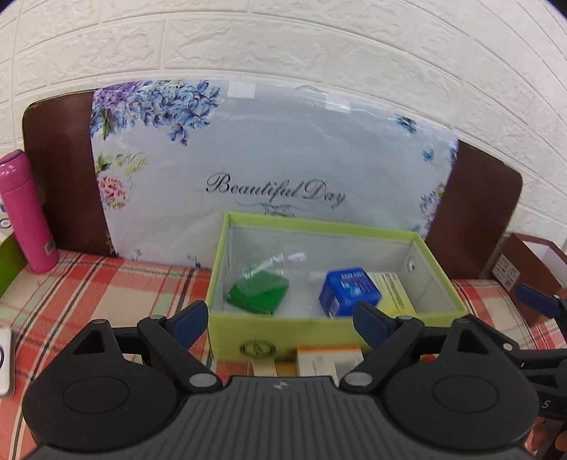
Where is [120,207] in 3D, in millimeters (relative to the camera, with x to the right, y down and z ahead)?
(-214, -43, 306)

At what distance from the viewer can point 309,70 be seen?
0.837ft

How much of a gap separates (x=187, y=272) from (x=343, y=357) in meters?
0.241

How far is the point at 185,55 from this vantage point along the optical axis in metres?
0.233

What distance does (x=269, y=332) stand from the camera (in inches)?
8.57

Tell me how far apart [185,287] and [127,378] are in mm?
288

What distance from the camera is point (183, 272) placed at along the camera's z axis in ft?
1.169

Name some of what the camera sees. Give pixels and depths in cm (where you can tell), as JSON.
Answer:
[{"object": "blue packet", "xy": [349, 290], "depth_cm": 28.8}, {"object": "pale yellow carton", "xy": [395, 294], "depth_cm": 33.8}, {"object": "floral pillow", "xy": [269, 170], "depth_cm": 29.8}, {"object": "pink flask", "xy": [27, 212]}, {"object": "dark red paper bag", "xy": [525, 269]}, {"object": "lime-green open box", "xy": [319, 331], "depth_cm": 22.0}]

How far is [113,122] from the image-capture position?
0.801ft

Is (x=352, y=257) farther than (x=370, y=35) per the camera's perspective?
Yes

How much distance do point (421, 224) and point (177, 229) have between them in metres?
0.349

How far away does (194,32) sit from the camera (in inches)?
8.53

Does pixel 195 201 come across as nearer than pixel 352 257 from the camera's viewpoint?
Yes

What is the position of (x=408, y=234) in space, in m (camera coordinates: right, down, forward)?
(0.187, -0.008, 0.352)

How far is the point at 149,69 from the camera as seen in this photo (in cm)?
23.5

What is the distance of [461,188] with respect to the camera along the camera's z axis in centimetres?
32.3

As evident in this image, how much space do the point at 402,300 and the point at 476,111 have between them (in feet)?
1.003

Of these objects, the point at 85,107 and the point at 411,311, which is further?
the point at 411,311
